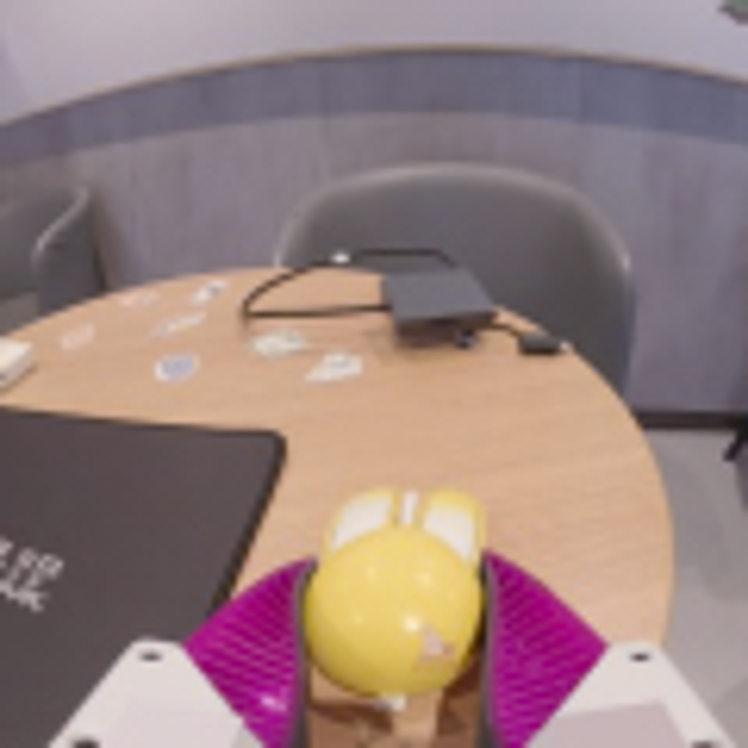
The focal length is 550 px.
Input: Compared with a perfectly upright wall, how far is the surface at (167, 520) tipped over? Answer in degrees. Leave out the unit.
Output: 89
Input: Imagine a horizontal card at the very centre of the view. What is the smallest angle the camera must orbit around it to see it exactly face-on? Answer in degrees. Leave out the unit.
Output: 59
